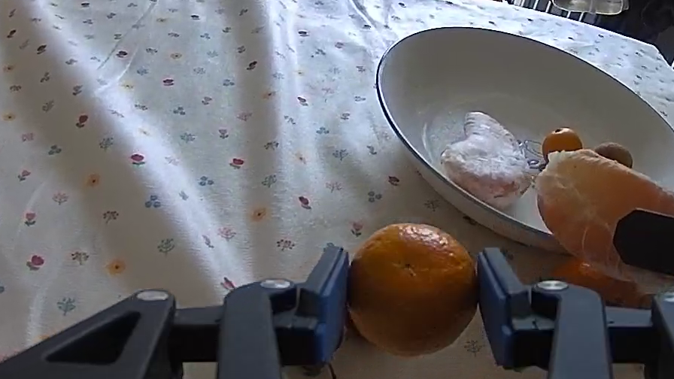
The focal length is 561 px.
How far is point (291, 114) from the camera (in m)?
0.310
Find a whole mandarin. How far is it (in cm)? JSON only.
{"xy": [413, 288], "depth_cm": 13.1}
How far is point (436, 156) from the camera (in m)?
0.309
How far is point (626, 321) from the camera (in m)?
0.090
